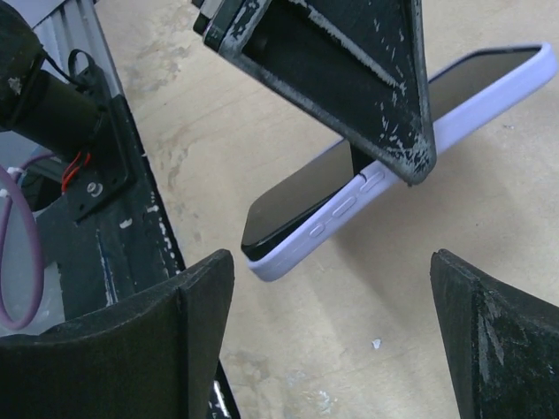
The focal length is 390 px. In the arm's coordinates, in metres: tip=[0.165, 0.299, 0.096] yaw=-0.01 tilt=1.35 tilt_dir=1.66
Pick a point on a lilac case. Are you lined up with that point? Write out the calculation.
Lilac case: pixel (507, 92)
Going straight down, the gripper lands at: (391, 303)
Offset right in the image ≈ 0.072 m
Offset up in the image ≈ 0.053 m
Image right, in the arm's axes = (cos(yaw), sin(yaw)) = (cos(-0.01), sin(-0.01)) = (1.000, -0.010)
Image up, in the arm's axes = (-sin(yaw), cos(yaw)) = (0.010, 1.000)
Move = offset right · image right + offset up · image up = 0.072 · (1.000, -0.010) + 0.053 · (0.010, 1.000) = (0.073, 0.052) m
Goal = tip + move = (0.165, 0.299) + (0.073, 0.052) = (0.238, 0.351) m
Distance to move = √(0.073² + 0.052²) = 0.090 m
Lined up (within 0.02 m)? 0.090 ≥ 0.02, so no
